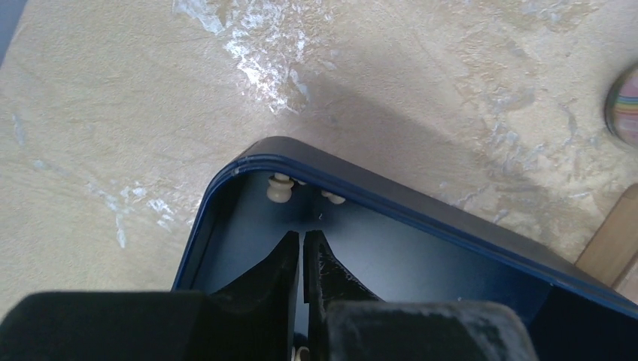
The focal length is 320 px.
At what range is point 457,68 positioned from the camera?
14.9cm

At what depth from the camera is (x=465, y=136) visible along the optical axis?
0.16 m

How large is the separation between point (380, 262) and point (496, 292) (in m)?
0.07

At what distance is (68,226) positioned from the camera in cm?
15.9

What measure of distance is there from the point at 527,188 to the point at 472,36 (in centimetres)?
8.2

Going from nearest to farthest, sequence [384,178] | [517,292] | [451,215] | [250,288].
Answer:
[250,288], [451,215], [384,178], [517,292]

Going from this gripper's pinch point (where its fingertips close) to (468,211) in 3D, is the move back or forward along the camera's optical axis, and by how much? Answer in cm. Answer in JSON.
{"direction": "forward", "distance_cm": 2.0}

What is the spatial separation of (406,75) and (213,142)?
96mm

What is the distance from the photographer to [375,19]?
0.14 metres

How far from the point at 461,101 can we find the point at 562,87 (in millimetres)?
50

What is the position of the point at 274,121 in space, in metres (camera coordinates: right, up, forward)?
(-0.023, 0.029, 0.151)

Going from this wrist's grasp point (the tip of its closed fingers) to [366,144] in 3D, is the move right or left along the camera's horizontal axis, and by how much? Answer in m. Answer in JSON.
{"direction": "right", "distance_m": 0.028}

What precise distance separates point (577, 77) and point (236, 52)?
160 mm

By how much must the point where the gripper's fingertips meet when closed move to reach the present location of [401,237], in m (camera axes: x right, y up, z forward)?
(0.047, -0.002, 0.016)

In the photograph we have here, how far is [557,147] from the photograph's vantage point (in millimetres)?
161

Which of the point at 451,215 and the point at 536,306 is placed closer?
the point at 451,215

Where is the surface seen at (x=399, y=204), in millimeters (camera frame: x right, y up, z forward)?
(26, -7, 109)

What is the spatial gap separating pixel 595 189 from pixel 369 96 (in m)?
0.13

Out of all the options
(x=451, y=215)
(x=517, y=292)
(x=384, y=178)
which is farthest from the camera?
(x=517, y=292)

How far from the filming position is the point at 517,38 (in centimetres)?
14.7

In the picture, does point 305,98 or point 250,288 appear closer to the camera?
point 250,288

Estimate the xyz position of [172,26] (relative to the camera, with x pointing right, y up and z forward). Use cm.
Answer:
(-6.6, 6.8, 13.9)

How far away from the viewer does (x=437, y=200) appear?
0.16m

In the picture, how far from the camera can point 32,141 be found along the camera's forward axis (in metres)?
0.15

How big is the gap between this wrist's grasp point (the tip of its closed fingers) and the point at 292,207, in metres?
0.02

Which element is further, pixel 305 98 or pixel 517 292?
pixel 517 292

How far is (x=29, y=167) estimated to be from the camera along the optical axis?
151 millimetres
